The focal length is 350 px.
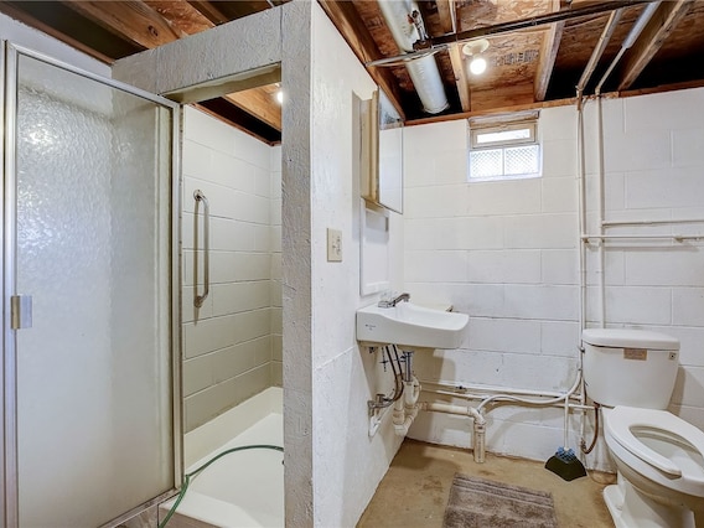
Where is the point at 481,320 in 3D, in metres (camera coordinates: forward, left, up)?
(2.23, -0.82, -0.36)

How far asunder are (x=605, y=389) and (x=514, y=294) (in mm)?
658

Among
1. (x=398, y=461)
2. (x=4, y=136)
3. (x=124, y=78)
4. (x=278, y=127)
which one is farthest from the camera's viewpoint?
(x=278, y=127)

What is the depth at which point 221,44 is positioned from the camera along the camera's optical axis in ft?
4.78

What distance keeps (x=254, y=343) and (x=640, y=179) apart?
8.74 feet

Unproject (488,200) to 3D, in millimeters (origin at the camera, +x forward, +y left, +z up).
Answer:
(2214, -866, 403)

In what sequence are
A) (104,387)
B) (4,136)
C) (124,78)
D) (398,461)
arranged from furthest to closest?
(398,461) > (124,78) > (104,387) > (4,136)

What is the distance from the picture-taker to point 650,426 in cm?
160

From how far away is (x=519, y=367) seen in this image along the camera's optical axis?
2.15 m

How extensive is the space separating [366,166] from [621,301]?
1634 mm

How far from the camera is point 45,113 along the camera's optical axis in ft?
4.03

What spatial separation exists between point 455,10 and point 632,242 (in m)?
1.55

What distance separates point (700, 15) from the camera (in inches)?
62.8

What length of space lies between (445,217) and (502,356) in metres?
0.94

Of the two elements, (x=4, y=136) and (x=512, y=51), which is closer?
(x=4, y=136)

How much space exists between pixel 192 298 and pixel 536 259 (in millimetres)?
2097

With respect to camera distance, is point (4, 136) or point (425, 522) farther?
point (425, 522)

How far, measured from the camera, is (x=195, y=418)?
6.93 feet

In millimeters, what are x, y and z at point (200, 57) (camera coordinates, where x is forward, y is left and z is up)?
(1506, 647, 881)

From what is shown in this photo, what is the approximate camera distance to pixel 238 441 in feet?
7.59

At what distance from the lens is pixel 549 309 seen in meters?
2.10

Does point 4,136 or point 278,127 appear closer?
point 4,136

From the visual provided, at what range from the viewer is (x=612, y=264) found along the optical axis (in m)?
1.99
